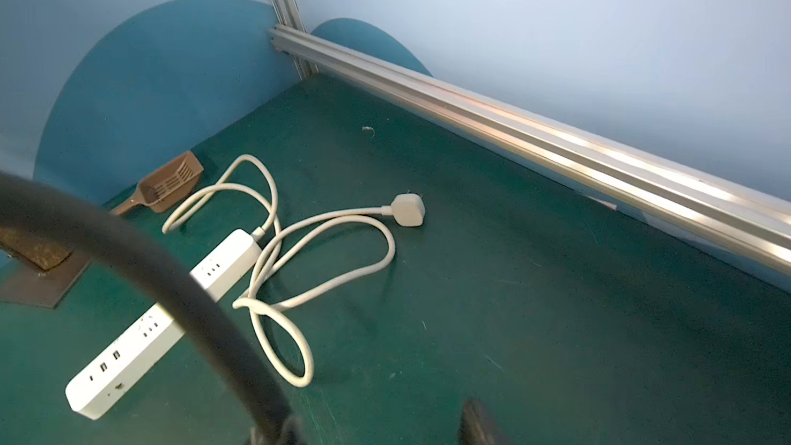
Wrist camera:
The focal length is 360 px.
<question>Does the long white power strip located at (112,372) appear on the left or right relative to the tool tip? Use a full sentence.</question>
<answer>To reach the long white power strip located at (112,372), the hand has to go left.</answer>
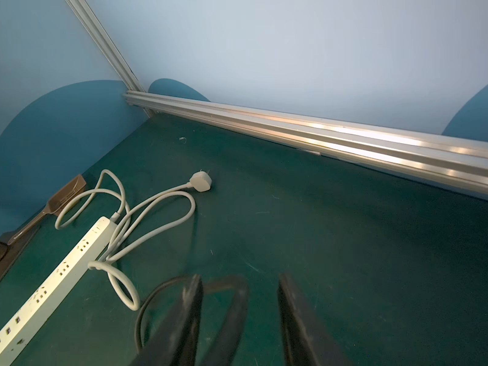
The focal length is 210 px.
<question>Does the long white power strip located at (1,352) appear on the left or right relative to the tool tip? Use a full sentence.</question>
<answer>To reach the long white power strip located at (1,352), the hand has to go left.</answer>
